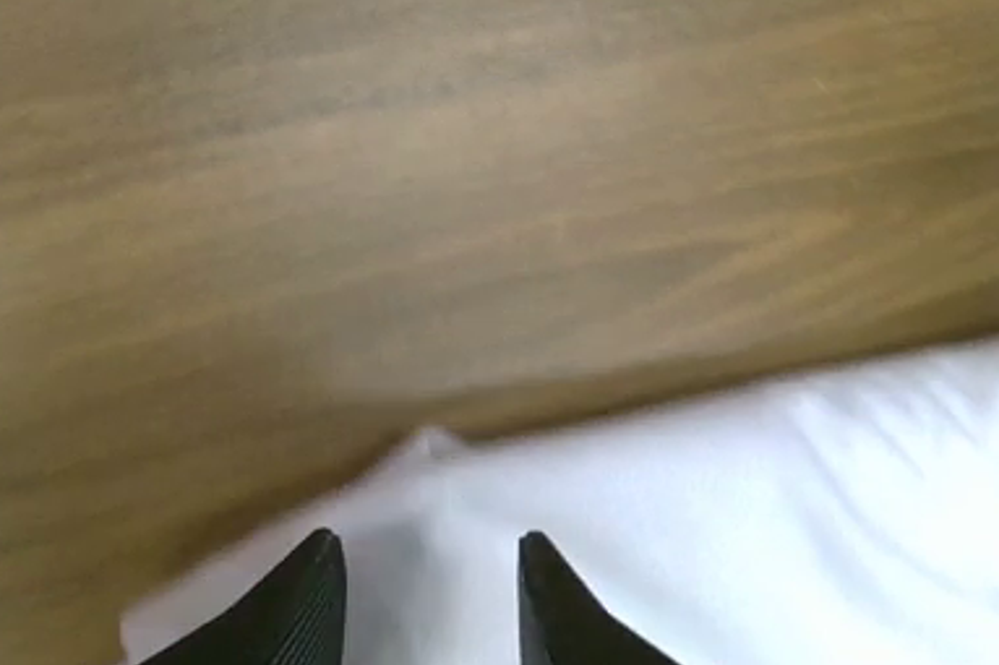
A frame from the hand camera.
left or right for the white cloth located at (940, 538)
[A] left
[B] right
[B] right
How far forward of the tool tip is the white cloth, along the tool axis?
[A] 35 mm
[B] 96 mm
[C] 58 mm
[A] 35 mm
